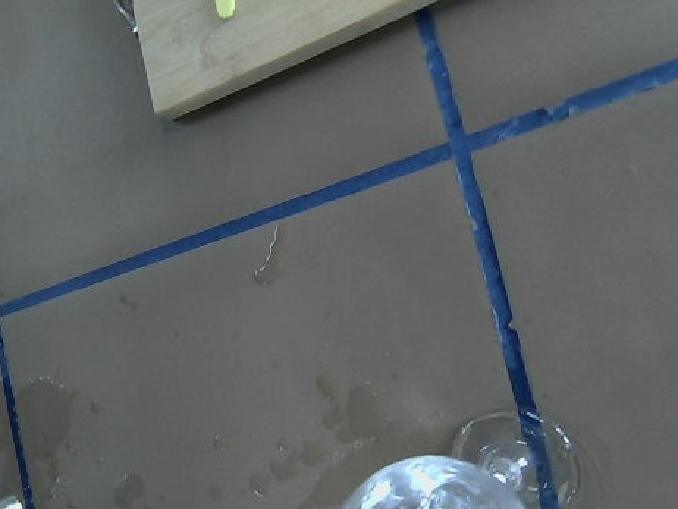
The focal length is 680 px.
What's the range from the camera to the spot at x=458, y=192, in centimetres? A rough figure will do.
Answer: 39
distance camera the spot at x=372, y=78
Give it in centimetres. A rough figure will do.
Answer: 41
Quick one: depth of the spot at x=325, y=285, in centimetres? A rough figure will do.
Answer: 42
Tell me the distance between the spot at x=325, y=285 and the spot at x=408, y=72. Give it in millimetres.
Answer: 136
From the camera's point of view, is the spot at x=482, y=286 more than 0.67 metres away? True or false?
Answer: false
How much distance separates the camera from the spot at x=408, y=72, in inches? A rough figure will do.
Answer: 16
